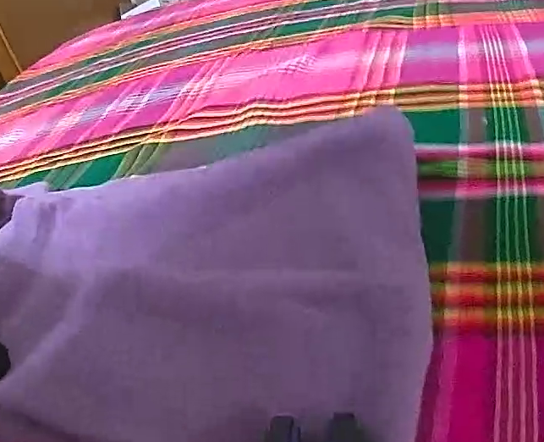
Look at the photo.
> whats closer to the camera point x=33, y=0 or point x=420, y=255
point x=420, y=255
> how much further back is point x=454, y=237 compared to point x=414, y=301
Give it in cm. Digits only.
4
> Identify whichever of point x=167, y=82 and point x=402, y=261 lies farther from the camera.
point x=167, y=82
